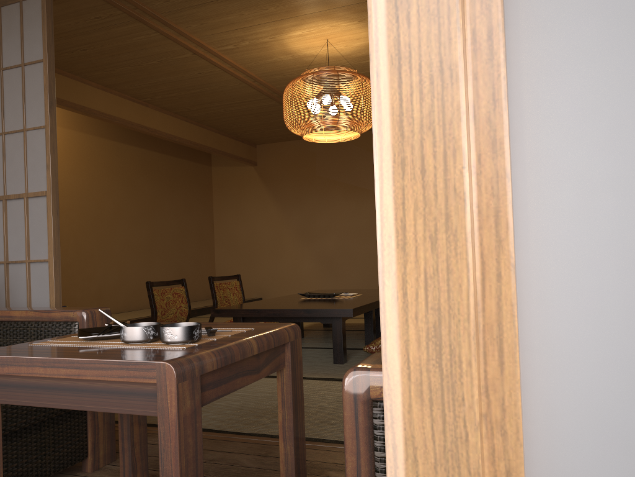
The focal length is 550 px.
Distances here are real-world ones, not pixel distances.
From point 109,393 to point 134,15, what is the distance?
12.1 feet

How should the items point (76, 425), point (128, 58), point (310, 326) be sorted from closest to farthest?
point (76, 425)
point (128, 58)
point (310, 326)

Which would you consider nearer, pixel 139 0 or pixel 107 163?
pixel 139 0

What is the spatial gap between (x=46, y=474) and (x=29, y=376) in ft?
2.52

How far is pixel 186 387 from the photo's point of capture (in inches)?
37.3

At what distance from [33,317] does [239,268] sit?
6.94 metres

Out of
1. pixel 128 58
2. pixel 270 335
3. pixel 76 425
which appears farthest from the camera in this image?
pixel 128 58

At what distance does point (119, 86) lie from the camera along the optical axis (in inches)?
220

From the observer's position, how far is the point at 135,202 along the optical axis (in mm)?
7208

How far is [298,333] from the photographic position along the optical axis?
4.62 ft

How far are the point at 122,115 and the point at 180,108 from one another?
2.72ft

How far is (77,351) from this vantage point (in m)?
1.09

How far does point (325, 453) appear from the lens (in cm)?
188

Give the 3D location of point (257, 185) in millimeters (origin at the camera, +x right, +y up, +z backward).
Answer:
(-955, 1011, -8686)

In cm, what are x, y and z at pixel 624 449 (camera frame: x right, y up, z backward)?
(186, -121, -332)

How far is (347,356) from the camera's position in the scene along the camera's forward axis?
3.72m

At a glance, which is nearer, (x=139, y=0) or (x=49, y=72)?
(x=49, y=72)

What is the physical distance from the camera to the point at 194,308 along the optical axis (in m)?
6.98

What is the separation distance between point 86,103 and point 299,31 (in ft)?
7.63

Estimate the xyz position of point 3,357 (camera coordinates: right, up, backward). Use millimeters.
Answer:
(-609, -209, -1067)

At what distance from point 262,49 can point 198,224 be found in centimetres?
422

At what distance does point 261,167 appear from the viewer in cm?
866

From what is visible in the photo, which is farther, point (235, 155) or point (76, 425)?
point (235, 155)
